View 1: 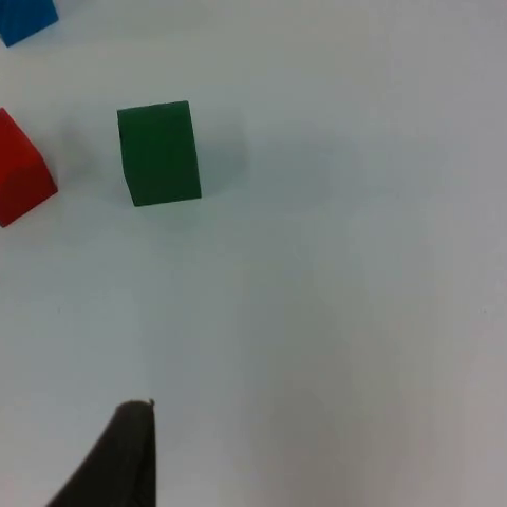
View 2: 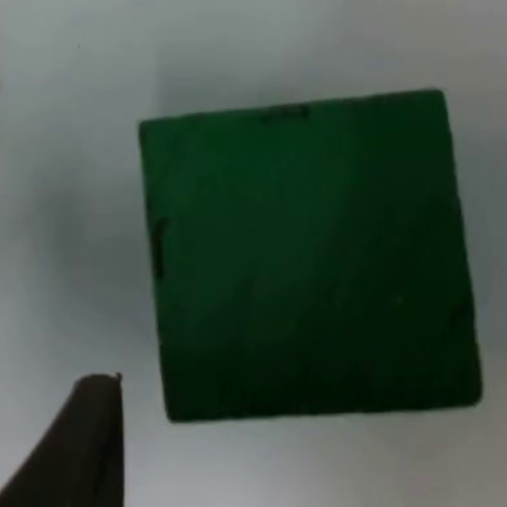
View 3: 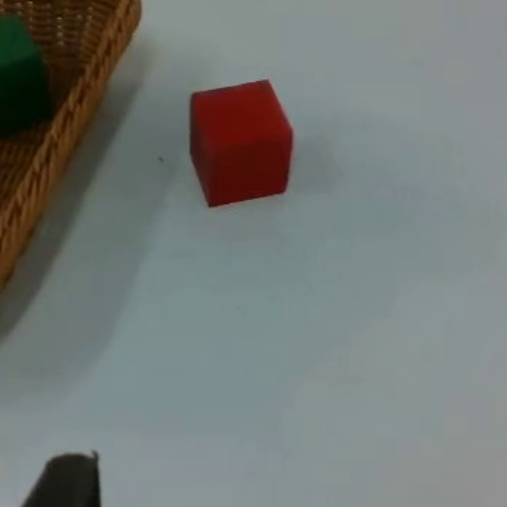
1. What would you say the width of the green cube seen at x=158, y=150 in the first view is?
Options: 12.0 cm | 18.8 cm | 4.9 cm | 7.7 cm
4.9 cm
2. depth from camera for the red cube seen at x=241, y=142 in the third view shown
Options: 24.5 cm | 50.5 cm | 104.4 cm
50.5 cm
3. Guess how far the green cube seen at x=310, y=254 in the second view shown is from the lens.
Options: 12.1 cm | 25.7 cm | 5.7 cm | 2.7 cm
12.1 cm
